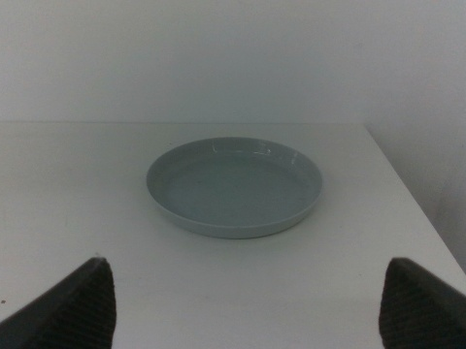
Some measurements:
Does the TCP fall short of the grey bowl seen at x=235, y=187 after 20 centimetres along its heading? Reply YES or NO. YES
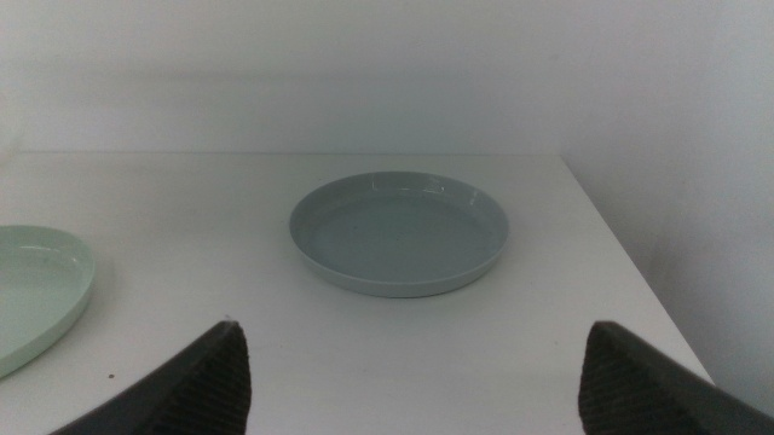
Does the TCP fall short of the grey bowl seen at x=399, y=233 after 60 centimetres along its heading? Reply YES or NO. NO
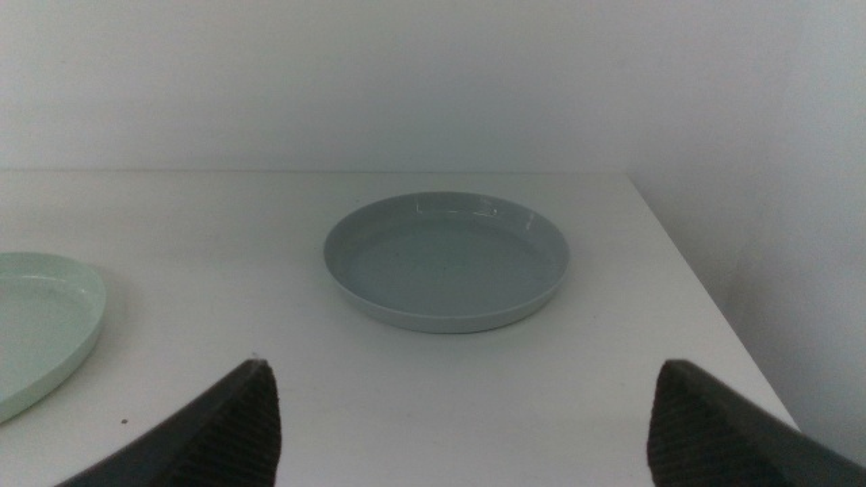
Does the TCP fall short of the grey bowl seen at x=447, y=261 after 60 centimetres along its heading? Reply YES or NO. NO
